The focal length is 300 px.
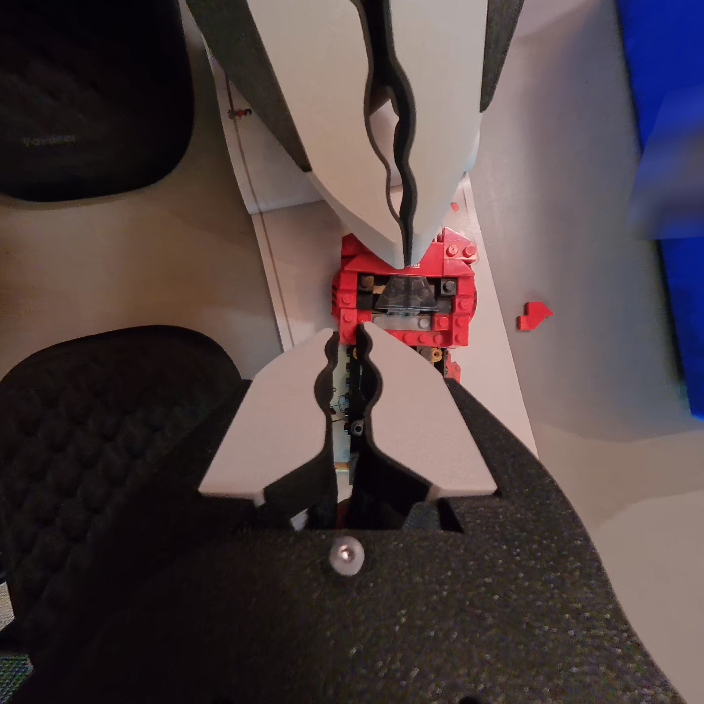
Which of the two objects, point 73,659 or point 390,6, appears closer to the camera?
point 73,659

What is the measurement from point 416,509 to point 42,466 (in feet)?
0.60

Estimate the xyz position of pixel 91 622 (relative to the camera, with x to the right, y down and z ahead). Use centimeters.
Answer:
(-4.1, 4.2, 4.6)

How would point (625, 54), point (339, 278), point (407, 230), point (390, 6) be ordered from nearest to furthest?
point (390, 6) < point (407, 230) < point (339, 278) < point (625, 54)

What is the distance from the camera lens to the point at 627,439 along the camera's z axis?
175 mm

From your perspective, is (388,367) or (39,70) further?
(39,70)

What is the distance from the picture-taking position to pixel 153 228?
0.17 metres

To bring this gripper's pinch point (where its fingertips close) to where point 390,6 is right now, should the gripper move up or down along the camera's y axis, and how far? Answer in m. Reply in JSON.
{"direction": "up", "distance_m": 0.080}

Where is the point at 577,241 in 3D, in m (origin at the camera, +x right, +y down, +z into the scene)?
(0.134, -0.066, 0.176)

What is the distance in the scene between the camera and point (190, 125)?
16.5cm

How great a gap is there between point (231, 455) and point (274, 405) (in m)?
0.02

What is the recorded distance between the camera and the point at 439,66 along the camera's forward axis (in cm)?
8.6

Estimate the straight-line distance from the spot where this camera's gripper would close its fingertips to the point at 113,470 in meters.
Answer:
0.13

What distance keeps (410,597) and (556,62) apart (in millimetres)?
272

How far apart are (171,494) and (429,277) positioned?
0.13m

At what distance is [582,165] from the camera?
17.6cm

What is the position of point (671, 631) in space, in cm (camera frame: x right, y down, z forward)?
(18.9, 16.5, 17.5)

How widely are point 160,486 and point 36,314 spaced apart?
0.17m

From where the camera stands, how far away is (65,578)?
0.464 ft

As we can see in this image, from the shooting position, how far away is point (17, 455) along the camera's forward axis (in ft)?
0.47

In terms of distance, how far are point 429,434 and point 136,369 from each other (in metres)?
0.15

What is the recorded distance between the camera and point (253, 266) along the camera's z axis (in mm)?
168

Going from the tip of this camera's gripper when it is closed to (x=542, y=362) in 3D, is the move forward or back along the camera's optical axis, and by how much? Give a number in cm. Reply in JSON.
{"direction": "forward", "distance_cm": 3.0}

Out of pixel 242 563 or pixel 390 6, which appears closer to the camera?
pixel 242 563

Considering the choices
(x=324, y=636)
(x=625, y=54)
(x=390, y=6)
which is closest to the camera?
(x=324, y=636)

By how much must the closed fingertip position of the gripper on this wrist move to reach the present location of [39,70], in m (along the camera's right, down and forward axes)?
(-0.152, -0.128, 0.001)

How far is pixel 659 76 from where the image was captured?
0.16 meters
